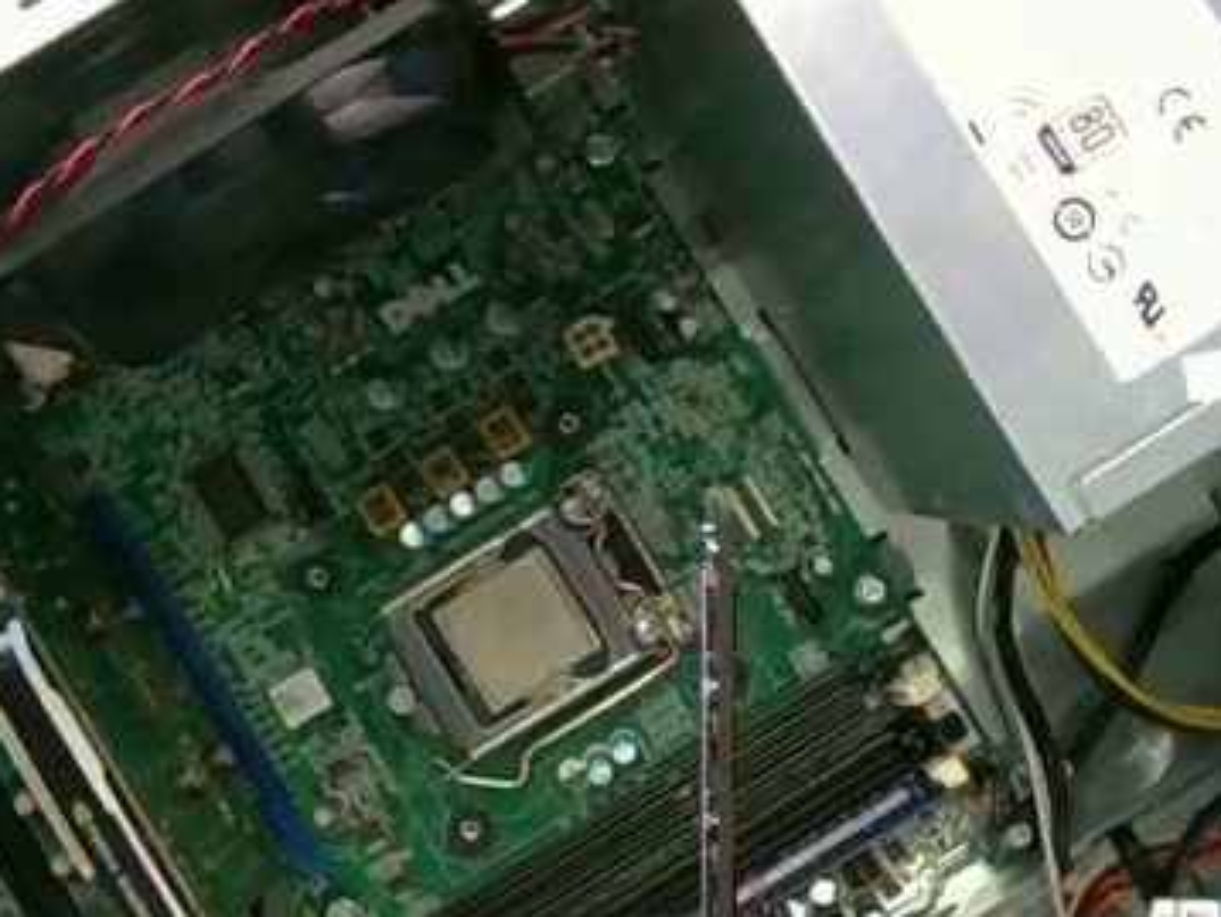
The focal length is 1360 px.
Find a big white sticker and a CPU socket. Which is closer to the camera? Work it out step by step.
Big white sticker: at (1062, 32), depth ≈ 20.6 cm
CPU socket: at (516, 635), depth ≈ 33.8 cm
Depths: 20.6 < 33.8
Closer to the camera: big white sticker
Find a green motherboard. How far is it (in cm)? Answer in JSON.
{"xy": [342, 567], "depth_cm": 34.3}
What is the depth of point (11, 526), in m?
0.29
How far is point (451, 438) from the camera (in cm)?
34.4
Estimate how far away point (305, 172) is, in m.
0.25
